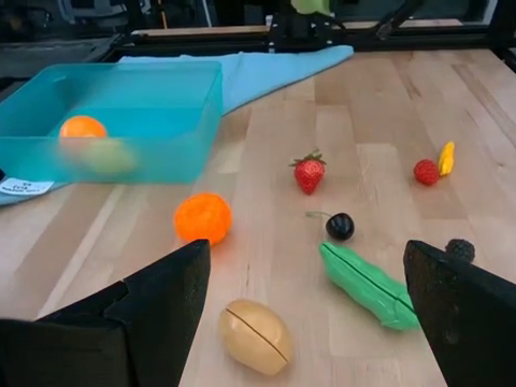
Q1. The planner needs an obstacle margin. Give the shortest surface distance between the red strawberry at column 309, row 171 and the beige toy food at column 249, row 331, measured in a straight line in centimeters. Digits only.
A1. 15.2

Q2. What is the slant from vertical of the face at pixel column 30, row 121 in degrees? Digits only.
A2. 4

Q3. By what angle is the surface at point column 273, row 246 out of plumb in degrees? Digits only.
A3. 90

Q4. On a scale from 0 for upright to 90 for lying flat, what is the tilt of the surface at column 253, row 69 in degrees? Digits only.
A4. 89

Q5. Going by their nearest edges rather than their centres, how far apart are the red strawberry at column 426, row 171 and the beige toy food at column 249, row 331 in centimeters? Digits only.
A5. 22.4

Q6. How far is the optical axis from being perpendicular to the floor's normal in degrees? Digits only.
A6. 42

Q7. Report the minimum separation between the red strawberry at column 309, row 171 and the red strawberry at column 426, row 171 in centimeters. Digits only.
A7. 9.6

